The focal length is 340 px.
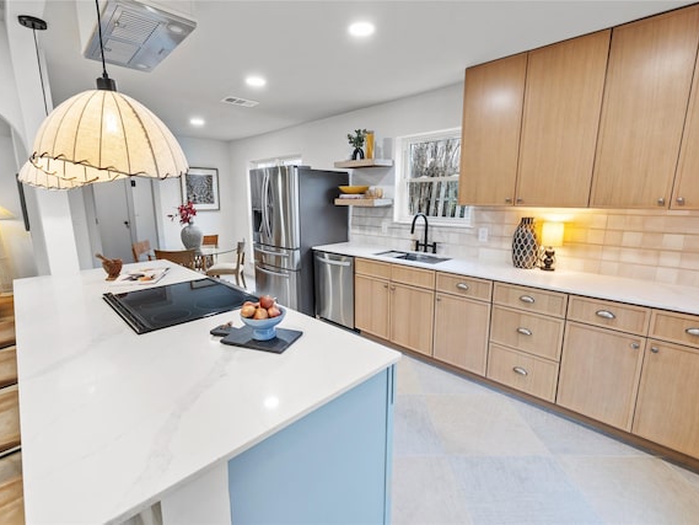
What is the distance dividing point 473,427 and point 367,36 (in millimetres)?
2617

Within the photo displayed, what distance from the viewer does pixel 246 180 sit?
6035 millimetres

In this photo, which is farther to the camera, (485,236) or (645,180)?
(485,236)

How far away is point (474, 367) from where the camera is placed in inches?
106

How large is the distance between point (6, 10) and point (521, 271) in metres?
3.84

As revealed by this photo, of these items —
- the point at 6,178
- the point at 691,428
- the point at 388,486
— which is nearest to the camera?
the point at 388,486

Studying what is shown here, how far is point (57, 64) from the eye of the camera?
2.77 metres

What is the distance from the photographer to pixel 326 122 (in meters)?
4.37

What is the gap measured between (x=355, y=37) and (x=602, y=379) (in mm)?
2630

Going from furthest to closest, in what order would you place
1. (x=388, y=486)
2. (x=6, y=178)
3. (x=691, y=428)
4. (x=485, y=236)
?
(x=6, y=178)
(x=485, y=236)
(x=691, y=428)
(x=388, y=486)

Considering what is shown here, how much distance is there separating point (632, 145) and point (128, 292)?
317cm

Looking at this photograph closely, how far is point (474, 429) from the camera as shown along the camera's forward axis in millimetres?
2211

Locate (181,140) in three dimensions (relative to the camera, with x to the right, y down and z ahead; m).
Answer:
(-2.82, -2.04, 5.69)

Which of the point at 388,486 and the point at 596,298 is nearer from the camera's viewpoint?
the point at 388,486

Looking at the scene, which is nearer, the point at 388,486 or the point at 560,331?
the point at 388,486

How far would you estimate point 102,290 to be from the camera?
2.11m

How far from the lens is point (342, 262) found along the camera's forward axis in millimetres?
3552

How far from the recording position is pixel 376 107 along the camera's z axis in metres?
3.75

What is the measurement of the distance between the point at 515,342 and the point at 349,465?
5.63ft

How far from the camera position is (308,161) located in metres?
4.71

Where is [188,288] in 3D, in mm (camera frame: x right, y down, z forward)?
(-1028, 164, 2167)

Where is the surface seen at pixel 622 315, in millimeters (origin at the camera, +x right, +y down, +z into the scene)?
(1565, 303, 1970)

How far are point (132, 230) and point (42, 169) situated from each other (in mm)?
5337
